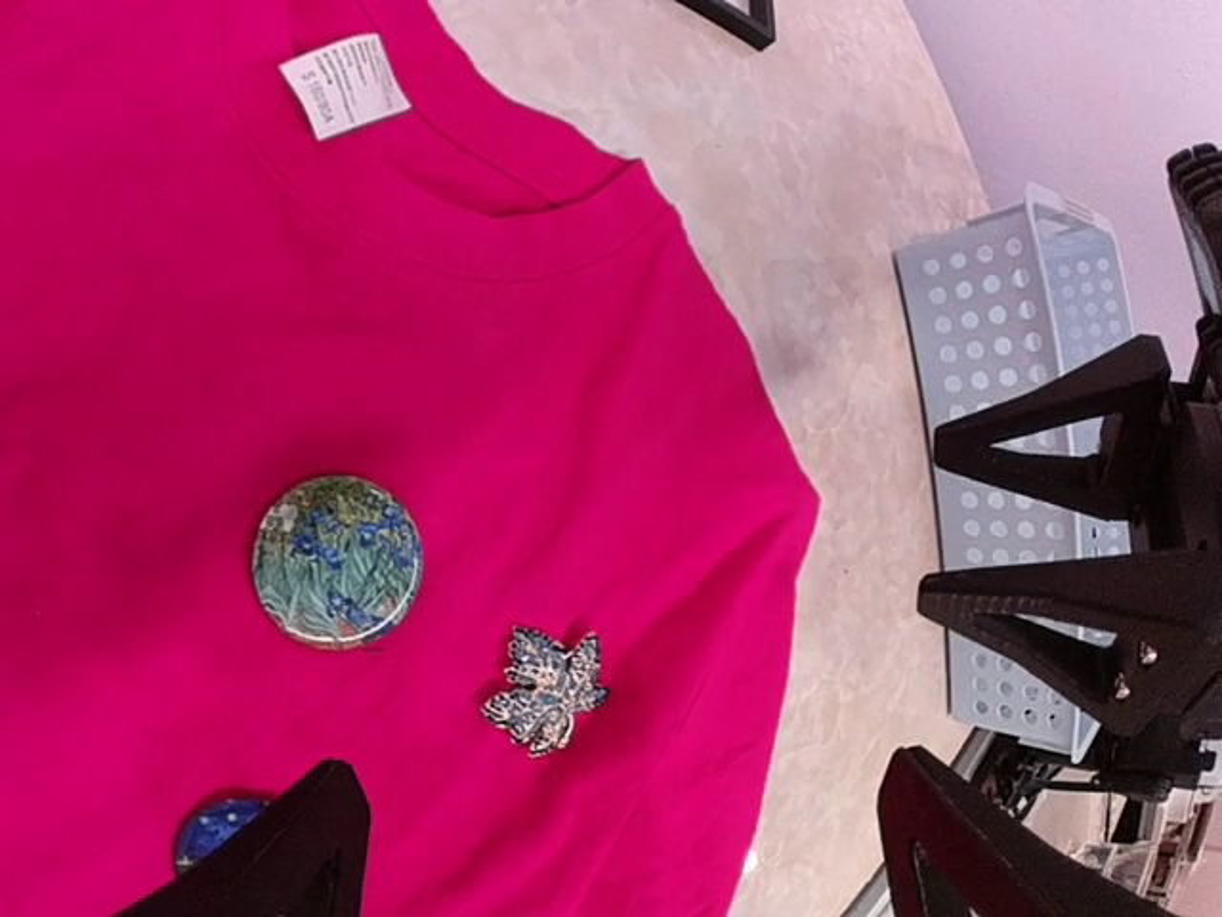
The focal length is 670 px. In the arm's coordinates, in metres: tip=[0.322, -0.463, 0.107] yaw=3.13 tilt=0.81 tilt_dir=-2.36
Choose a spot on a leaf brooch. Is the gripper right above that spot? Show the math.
Leaf brooch: pixel (547, 690)
Spot straight below the gripper: (412, 682)
Gap right in the picture ≈ 0.040 m
Gap up in the picture ≈ -0.006 m
Picture right, in the arm's axes = (cos(yaw), sin(yaw)) = (cos(3.13), sin(3.13)) = (-1.000, 0.012)
Picture up, in the arm's axes = (-sin(yaw), cos(yaw)) = (-0.012, -1.000)
Move = gap right * picture right + gap up * picture up = 0.040 * (-1.000, 0.012) + (-0.006) * (-0.012, -1.000) = (-0.040, 0.006) m
Target = tip + move = (0.322, -0.463) + (-0.040, 0.006) = (0.282, -0.457) m
Distance to move = sqrt((-0.040)^2 + 0.006^2) = 0.040 m
Lined up (within 0.02 m)? 0.040 >= 0.02, so no
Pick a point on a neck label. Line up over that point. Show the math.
Neck label: pixel (346, 88)
Spot straight below the gripper: (412, 682)
Gap right in the picture ≈ -0.032 m
Gap up in the picture ≈ 0.162 m
Picture right, in the arm's axes = (cos(yaw), sin(yaw)) = (cos(3.13), sin(3.13)) = (-1.000, 0.012)
Picture up, in the arm's axes = (-sin(yaw), cos(yaw)) = (-0.012, -1.000)
Move = gap right * picture right + gap up * picture up = -0.032 * (-1.000, 0.012) + 0.162 * (-0.012, -1.000) = (0.030, -0.162) m
Target = tip + move = (0.322, -0.463) + (0.030, -0.162) = (0.352, -0.625) m
Distance to move = sqrt(0.030^2 + (-0.162)^2) = 0.165 m
Lined up before moving (within 0.02 m)? 0.165 >= 0.02, so no
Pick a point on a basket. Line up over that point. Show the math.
Basket: pixel (1012, 289)
Spot straight below the gripper: (412, 682)
Gap right in the picture ≈ 0.239 m
Gap up in the picture ≈ 0.146 m
Picture right, in the arm's axes = (cos(yaw), sin(yaw)) = (cos(3.13), sin(3.13)) = (-1.000, 0.012)
Picture up, in the arm's axes = (-sin(yaw), cos(yaw)) = (-0.012, -1.000)
Move = gap right * picture right + gap up * picture up = 0.239 * (-1.000, 0.012) + 0.146 * (-0.012, -1.000) = (-0.241, -0.143) m
Target = tip + move = (0.322, -0.463) + (-0.241, -0.143) = (0.081, -0.606) m
Distance to move = sqrt((-0.241)^2 + (-0.143)^2) = 0.280 m
Lined up before moving (within 0.02 m)? 0.280 >= 0.02, so no
